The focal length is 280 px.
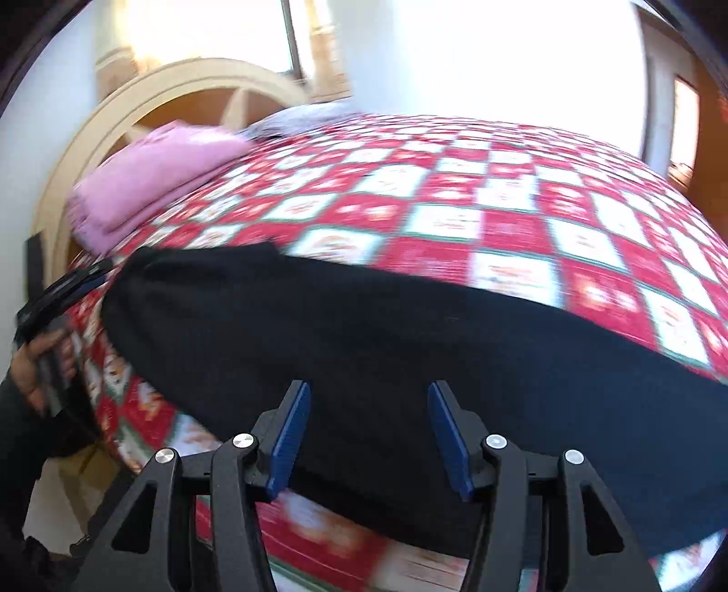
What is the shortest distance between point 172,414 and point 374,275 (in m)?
0.195

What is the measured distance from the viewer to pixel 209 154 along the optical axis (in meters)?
0.603

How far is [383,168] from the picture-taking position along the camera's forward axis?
437mm

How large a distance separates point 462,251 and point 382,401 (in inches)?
6.48

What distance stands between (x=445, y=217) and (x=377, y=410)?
0.770ft

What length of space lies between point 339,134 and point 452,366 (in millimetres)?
907

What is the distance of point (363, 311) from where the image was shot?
184 mm

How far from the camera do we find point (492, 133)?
2.216ft

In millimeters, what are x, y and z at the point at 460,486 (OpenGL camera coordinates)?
(25, -47, -62)

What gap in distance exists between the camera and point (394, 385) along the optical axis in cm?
14.8

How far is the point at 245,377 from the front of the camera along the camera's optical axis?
6.68 inches

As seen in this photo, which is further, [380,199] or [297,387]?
[380,199]

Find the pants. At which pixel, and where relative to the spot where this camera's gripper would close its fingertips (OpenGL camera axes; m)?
[364, 332], offset (-0.003, 0.025, -0.045)

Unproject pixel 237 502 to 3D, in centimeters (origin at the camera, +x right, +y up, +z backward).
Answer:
(-3.0, -4.5, -4.9)

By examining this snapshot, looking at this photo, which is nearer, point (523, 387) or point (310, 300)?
point (523, 387)

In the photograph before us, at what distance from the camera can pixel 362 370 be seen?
0.158 m

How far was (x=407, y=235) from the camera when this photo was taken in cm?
27.1

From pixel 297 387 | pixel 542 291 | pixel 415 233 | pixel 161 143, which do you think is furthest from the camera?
pixel 161 143
